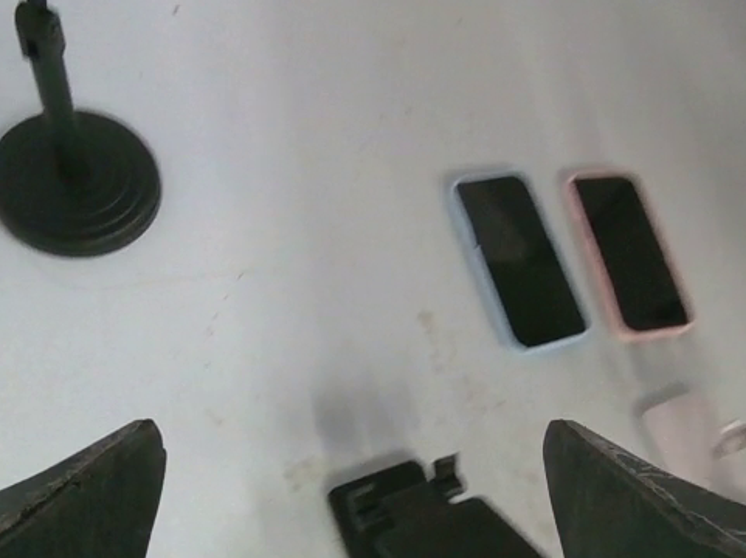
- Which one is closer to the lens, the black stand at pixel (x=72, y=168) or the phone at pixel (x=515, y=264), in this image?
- The black stand
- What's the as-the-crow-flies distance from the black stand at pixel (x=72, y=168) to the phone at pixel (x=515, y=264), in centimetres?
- 32.4 centimetres
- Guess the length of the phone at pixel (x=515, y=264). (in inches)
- 5.9 inches
